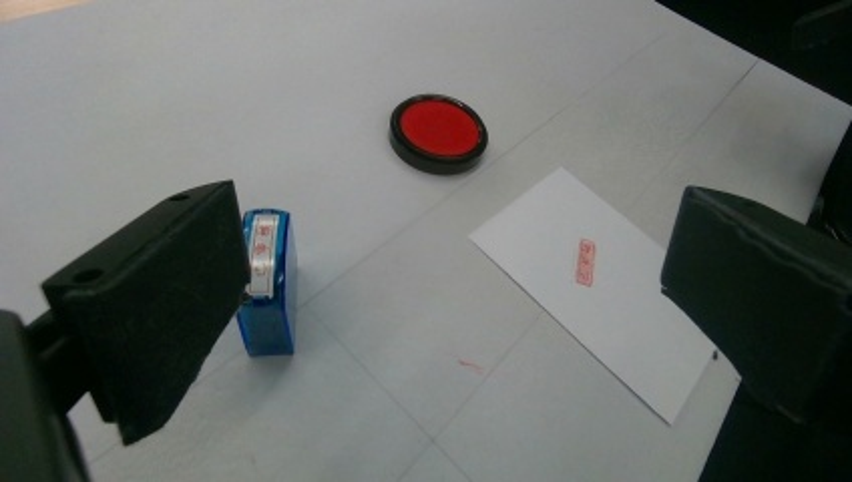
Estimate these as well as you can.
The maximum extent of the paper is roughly 5.8 inches.
